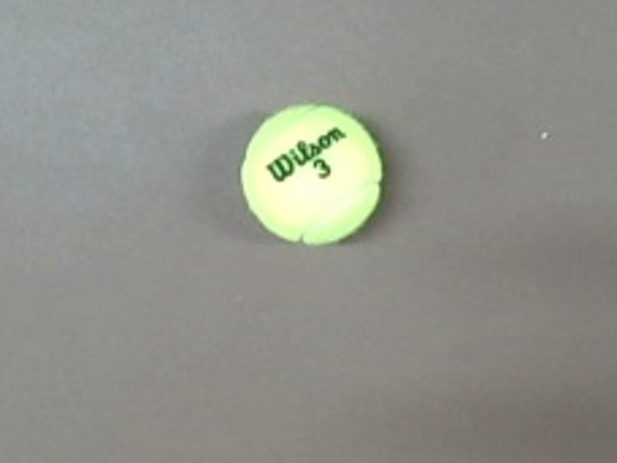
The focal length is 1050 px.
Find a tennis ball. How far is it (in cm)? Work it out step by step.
Position in the image: (315, 166)
Opposite edges: (311, 106), (311, 245)
Apparent span = 245 - 106 = 139 px
True span ≈ 6.6 cm
Depth = focal length * true span / apparent span = 1050 * 6.6 / 139 = 49.9 cm
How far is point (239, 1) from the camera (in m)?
0.54
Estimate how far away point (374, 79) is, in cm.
54.9
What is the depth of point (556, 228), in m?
0.56
